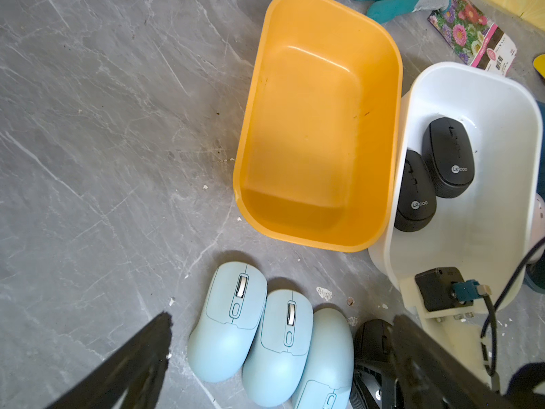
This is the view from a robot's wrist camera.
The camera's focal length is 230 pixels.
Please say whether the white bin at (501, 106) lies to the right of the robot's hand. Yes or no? Yes.
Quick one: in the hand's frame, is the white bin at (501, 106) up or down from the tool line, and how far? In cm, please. 5.4 up
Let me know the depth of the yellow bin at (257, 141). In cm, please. 27.1
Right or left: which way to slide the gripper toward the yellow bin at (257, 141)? left
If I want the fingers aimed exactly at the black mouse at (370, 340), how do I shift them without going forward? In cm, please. 10.5 right and 16.4 down
